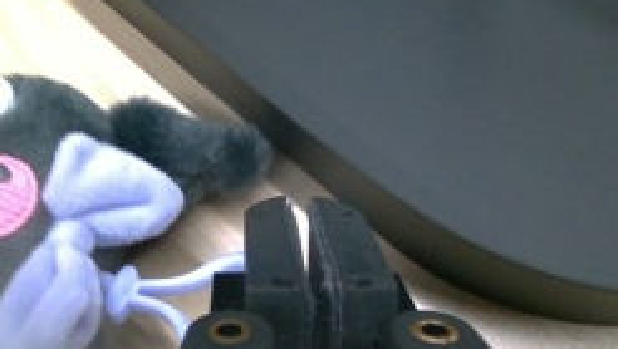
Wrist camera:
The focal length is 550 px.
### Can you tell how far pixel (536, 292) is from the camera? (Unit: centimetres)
Roughly 12.0 cm.

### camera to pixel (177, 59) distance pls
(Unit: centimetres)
16.8 cm from the camera.

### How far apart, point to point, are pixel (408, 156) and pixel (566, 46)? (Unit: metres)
approx 0.057 m

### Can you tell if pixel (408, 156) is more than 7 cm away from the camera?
Yes

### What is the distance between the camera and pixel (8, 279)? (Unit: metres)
About 0.099 m from the camera.

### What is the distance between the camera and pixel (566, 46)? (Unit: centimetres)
It's 16.6 cm away.

